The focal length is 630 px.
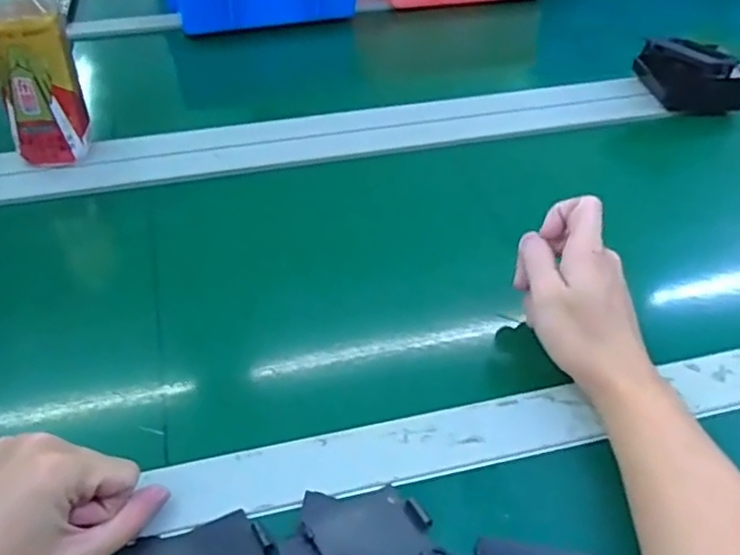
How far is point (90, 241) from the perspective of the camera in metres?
0.679

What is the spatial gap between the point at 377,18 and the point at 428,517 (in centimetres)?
76.3

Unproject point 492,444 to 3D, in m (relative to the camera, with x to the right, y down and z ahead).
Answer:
(0.073, 0.100, 0.392)

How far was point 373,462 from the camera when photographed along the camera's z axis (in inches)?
14.84

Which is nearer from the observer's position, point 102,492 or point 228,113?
point 102,492

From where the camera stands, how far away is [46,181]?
0.596 m

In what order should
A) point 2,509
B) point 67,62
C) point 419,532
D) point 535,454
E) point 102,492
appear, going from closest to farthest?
point 2,509 → point 102,492 → point 419,532 → point 535,454 → point 67,62

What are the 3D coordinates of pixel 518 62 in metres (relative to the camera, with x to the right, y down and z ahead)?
(0.239, -0.352, 1.042)

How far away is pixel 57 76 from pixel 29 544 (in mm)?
420

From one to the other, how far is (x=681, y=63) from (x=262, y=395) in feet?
2.556

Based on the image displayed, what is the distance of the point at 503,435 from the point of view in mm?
397

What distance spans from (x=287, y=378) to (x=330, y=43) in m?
0.545

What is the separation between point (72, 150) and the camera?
1.899ft

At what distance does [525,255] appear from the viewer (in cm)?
43.5

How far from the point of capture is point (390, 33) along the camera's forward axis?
928 mm

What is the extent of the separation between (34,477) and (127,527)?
0.061 meters

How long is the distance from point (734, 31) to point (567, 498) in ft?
3.728

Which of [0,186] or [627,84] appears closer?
[0,186]

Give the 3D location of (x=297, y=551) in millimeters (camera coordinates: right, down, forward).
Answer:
(-37, 138, 320)

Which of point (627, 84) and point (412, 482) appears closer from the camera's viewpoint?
point (412, 482)

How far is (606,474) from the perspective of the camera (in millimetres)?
381

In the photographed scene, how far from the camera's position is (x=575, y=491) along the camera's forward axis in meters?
0.375

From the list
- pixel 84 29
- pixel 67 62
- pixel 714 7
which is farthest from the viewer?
pixel 714 7
